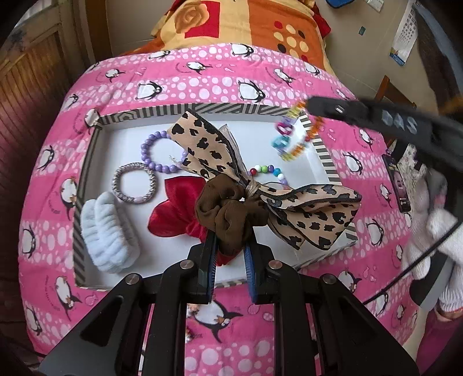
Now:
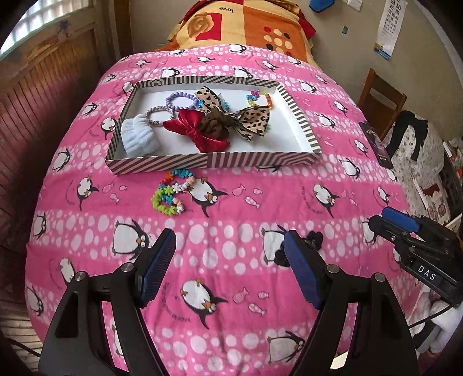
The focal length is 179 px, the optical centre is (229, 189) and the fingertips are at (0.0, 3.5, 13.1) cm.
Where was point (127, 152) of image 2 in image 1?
[100, 270]
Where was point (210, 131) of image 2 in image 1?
[222, 227]
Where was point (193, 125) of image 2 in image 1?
[191, 213]
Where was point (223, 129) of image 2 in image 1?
[246, 226]
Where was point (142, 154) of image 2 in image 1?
[120, 271]
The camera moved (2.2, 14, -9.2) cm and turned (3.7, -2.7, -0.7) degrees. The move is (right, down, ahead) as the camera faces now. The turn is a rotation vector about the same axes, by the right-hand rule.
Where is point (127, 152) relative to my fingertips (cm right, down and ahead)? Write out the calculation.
Same point in image 1: (100, 270)
Lens distortion: too large to triangulate
Depth ≈ 22.3 cm
Right of the camera ≈ -14.5 cm
Down from the camera ≈ -5.3 cm
From the fingertips = (right, down, depth) − fingertips = (-14.5, -5.3, 22.3) − (0.0, 3.5, 13.1) = (-14.5, -8.8, 9.2) cm
Would the fingertips close on that exact spot? no
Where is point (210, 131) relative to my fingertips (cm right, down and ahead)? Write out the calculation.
Same point in image 1: (222, 227)
Lens distortion: small
Corrected for the turn = (222, 227) rotated by (-3.7, 2.7, 0.7) degrees = (230, 239)
Disparity in y = 239 − 131 = 108 px
Pixels from centre = 239 − 189 = 50 px
Depth = (focal length × move down − pixels from centre × move ahead) ÷ disparity = (179 × 14 − 50 × (-9.2)) ÷ 108 = (2506 − (-460)) ÷ 108 = 2966 ÷ 108 = 27.5 cm
Right of the camera ≈ -2.9 cm
Down from the camera ≈ -9.3 cm
From the fingertips = (right, down, depth) − fingertips = (-2.9, -9.3, 27.5) − (0.0, 3.5, 13.1) = (-2.9, -12.8, 14.4) cm
Would the fingertips close on that exact spot? no
